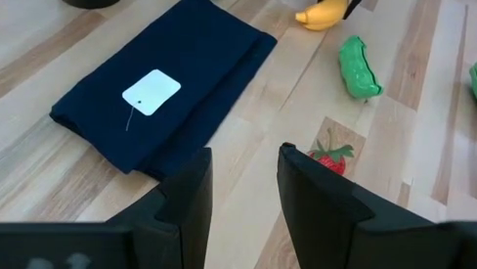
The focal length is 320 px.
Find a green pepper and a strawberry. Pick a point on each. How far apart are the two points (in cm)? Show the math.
Green pepper: at (364, 87), depth: about 33.0 cm
Strawberry: at (329, 156), depth: about 27.0 cm
Gap across the image: about 8.5 cm
Depth gap = 33.0 - 27.0 = 6.0 cm
Total distance = sqrt(gap across the image^2 + depth gap^2) = sqrt(8.5^2 + 6.0^2) = 10.4 cm
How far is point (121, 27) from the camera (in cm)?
36.1
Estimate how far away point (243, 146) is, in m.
0.297
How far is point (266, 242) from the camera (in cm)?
25.0
